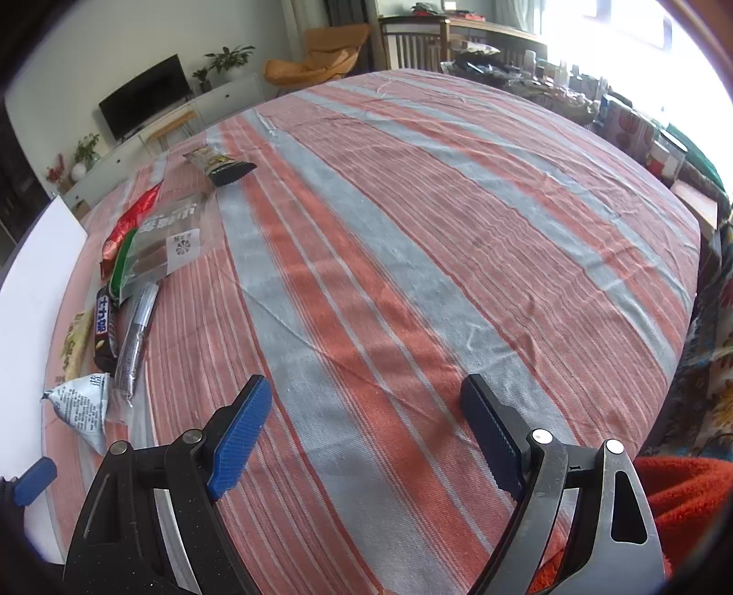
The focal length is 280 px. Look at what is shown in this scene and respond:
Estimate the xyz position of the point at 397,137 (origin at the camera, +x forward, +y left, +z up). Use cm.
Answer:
(25.8, -3.7, 17.3)

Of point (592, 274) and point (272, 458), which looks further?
point (592, 274)

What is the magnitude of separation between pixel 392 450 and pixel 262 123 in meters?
0.456

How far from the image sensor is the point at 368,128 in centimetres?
28.1

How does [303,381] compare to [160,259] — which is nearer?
[303,381]

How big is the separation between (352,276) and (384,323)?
0.118 feet

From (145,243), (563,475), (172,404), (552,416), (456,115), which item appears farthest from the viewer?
(456,115)

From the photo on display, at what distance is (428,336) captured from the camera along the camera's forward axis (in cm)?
13.3

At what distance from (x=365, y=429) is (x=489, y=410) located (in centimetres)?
5.3

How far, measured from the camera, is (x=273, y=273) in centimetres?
16.9

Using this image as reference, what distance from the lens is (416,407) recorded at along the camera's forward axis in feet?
0.378

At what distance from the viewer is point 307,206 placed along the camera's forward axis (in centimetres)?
20.4

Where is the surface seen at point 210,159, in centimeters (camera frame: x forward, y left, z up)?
(26.4, 17.9, 16.8)

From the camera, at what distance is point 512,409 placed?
0.082m

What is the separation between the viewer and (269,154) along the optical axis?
27.5 centimetres

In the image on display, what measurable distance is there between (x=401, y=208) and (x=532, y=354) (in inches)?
5.00

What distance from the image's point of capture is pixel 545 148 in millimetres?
232

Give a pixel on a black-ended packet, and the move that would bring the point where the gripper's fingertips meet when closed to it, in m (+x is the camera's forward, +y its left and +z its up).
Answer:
[220,164], offset (0.114, 0.150, 0.181)
